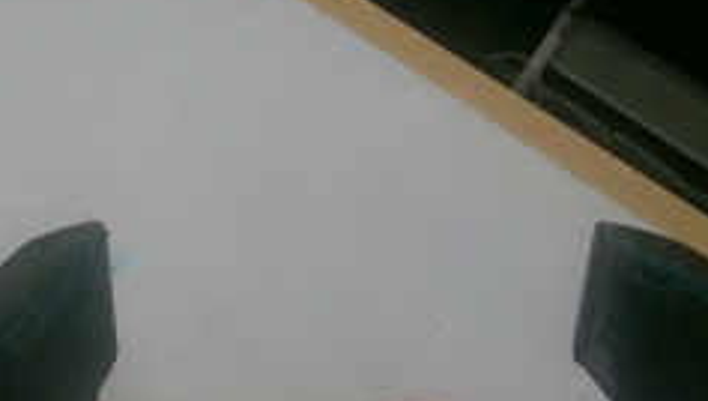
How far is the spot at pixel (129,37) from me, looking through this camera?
About 35.5 cm.
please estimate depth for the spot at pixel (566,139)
About 49.4 cm.
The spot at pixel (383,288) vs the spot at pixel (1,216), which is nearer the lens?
The spot at pixel (1,216).
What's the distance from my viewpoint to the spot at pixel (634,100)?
About 162.0 cm.
